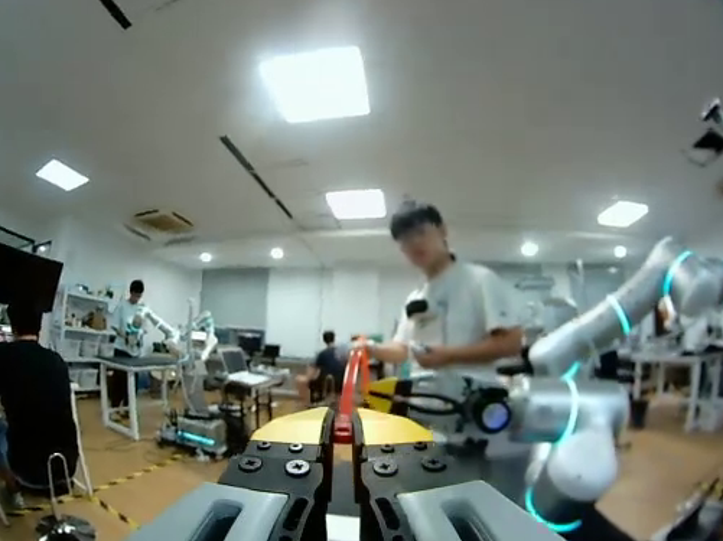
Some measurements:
### Which one is less deep in the scene, pixel [159, 222] or pixel [191, 245]?
1) pixel [191, 245] 2) pixel [159, 222]
2)

### From where this photo was taken, how far away is pixel [437, 170]?
1) 2.74 m 2) 1.45 m
1)

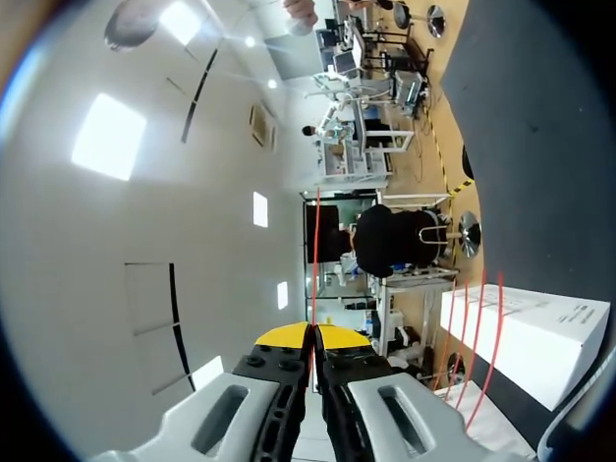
### Which one is less deep in the scene, pixel [388, 156] or pixel [205, 95]?
1) pixel [388, 156] 2) pixel [205, 95]
2)

### From where this photo was taken, how far away is pixel [396, 343]?
1) 11.95 m 2) 5.68 m 3) 25.11 m 4) 2.70 m
4)

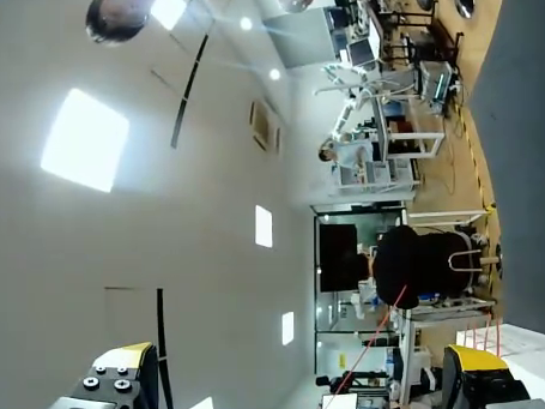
### Which one is less deep in the scene, pixel [446, 55] or pixel [232, 52]?
1) pixel [232, 52] 2) pixel [446, 55]
2)

### From where this photo was taken, how far away is pixel [206, 343]?
1) 1.51 m 2) 2.29 m
2)

